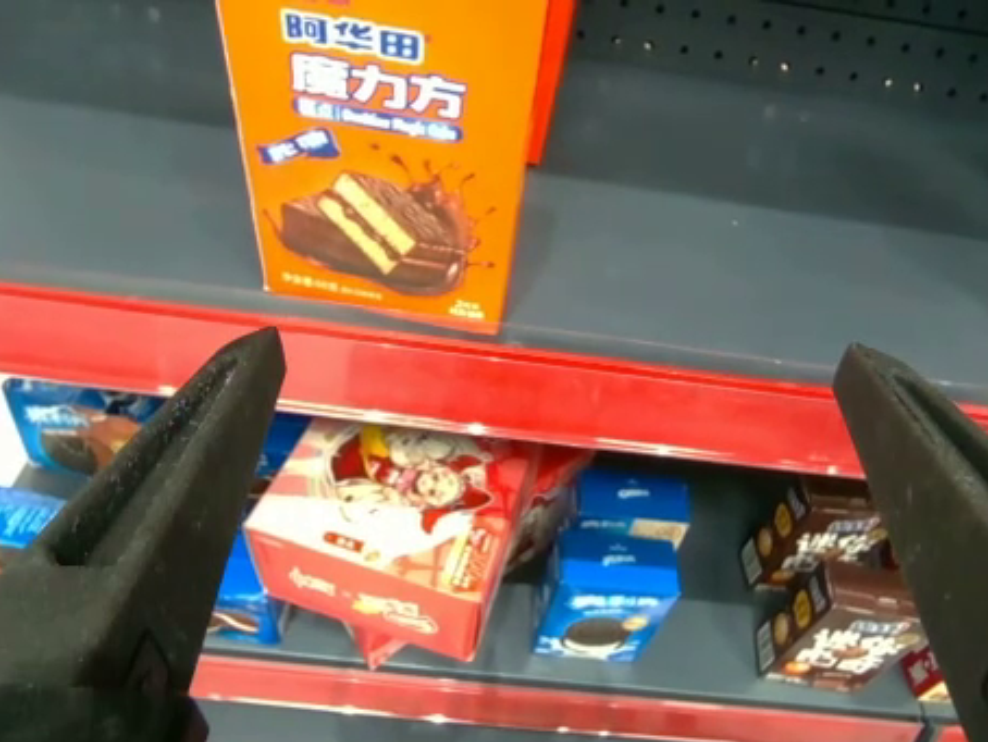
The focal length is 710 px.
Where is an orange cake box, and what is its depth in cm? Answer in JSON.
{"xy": [384, 85], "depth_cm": 22.5}
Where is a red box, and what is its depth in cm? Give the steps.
Pixel: (384, 514)
Endpoints: (277, 479), (505, 557)
Span in the image = sqrt((505 - 277)**2 + (557 - 479)**2) = 241 px
Physical span ~ 15.4 cm
Depth = focal length * physical span / span in the image = 710 * 15.4 / 241 = 45.4 cm
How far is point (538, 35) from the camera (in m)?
0.207
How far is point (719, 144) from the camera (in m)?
0.427
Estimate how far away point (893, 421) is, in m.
0.110
